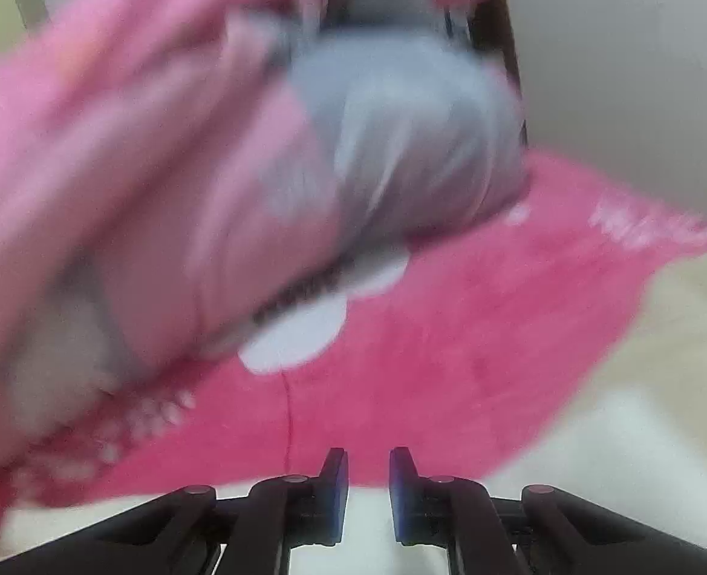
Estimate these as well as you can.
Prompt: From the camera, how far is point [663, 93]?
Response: 0.840 metres

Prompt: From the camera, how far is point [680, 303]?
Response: 0.216 metres

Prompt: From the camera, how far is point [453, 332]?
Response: 0.326 metres

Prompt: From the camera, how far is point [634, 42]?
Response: 0.846 metres

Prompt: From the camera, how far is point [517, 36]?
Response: 1.271 metres

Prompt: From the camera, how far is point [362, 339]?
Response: 0.346 metres

